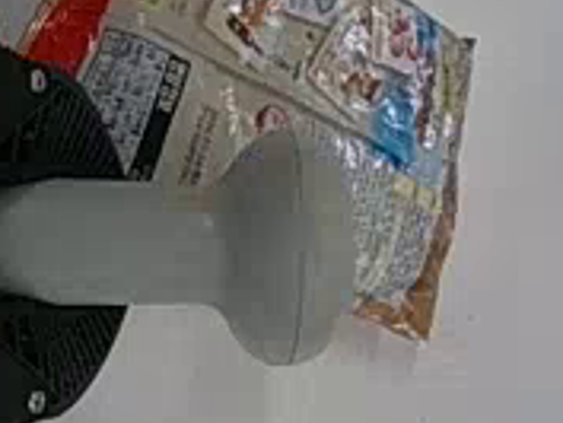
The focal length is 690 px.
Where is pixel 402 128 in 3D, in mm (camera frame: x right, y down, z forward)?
(58, -39, 325)

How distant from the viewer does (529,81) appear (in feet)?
1.532

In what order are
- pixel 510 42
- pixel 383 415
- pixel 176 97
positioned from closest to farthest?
pixel 176 97 < pixel 383 415 < pixel 510 42

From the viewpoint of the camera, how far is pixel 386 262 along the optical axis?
31.6 centimetres

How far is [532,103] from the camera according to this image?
465 mm

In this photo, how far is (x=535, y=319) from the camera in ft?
1.396

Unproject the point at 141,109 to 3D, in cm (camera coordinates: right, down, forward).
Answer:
(-5.0, -3.7, 25.9)

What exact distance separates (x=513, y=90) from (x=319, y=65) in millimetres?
208

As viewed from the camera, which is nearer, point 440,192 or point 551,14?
point 440,192

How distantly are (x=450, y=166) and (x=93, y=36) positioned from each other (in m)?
0.180

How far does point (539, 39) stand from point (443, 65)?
0.170 meters

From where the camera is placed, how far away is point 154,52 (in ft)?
0.860

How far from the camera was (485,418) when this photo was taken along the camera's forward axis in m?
0.385

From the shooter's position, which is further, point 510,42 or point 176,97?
point 510,42

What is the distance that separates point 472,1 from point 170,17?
0.254 metres

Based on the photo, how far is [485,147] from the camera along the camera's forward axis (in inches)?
16.81

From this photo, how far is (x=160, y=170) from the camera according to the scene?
26.0cm

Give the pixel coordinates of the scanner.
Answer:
[291, 246]
